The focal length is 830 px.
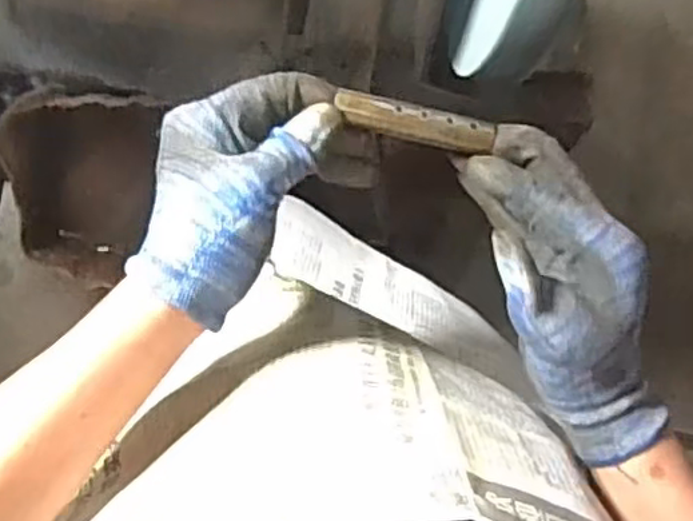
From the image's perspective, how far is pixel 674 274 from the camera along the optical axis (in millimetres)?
1382

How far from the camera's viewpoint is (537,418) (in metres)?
0.43

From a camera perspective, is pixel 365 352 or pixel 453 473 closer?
pixel 453 473

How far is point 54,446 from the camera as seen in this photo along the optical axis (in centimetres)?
35.4

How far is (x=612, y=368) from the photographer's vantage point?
379mm

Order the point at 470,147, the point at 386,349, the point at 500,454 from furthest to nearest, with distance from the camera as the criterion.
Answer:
the point at 386,349 > the point at 470,147 > the point at 500,454

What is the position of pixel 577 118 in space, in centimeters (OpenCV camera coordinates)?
(20.0, -12.3, 72.8)

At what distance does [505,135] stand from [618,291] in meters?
0.09

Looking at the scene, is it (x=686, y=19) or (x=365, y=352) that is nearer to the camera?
(x=365, y=352)

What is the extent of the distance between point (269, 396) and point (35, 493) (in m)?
0.11

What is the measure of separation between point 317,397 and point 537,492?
107 millimetres

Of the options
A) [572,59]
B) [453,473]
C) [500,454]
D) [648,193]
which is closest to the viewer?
[453,473]

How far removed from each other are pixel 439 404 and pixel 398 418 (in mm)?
32

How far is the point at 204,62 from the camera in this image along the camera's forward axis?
23.13 inches

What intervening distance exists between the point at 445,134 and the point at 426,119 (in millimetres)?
11

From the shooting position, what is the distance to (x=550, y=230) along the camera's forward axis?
385 millimetres

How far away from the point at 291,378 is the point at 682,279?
45.05 inches

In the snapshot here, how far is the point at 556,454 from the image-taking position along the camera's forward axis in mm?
381

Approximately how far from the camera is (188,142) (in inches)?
15.03

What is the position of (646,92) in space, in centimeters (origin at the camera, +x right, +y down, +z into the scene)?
(48.5, -27.0, 136.0)

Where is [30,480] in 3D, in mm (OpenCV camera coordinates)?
(-134, 93, 349)

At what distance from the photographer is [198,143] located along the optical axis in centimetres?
38.2
